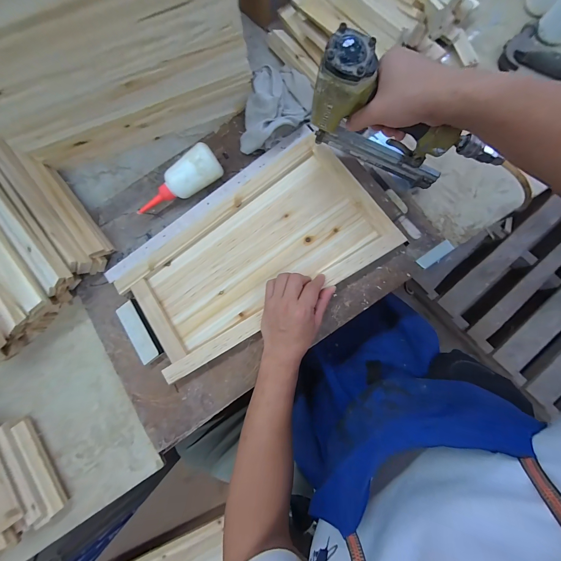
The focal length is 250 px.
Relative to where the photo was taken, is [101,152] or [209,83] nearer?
[209,83]

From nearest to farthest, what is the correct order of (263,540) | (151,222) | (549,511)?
(549,511) → (263,540) → (151,222)

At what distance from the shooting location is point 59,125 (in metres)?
0.431

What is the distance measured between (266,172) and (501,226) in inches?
42.00

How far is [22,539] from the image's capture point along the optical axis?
0.396 meters

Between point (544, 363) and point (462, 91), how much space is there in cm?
112.9

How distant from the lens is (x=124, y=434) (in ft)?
1.382

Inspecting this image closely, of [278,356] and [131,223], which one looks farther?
[131,223]

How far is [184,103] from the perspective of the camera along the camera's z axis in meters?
0.454

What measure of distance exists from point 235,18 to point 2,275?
55.5 centimetres

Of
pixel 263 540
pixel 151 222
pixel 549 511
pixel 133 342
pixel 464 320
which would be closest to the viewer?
pixel 549 511

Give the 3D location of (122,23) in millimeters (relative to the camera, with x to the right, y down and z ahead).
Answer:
(-212, -345, 334)

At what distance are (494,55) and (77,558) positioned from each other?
78.33 inches

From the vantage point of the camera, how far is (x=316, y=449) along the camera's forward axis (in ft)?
1.466

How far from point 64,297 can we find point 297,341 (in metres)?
0.424

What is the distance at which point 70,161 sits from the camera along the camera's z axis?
49.7cm

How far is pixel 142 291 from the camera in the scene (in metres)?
0.433

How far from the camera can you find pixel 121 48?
35.9 cm

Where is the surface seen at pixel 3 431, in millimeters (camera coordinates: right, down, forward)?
(-461, 252, 415)

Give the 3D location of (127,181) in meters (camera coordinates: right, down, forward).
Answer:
(-0.310, -0.200, 0.504)

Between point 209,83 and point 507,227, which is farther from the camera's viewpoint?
point 507,227

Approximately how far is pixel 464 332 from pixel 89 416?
3.792ft

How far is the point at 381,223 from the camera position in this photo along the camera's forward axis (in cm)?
41.9
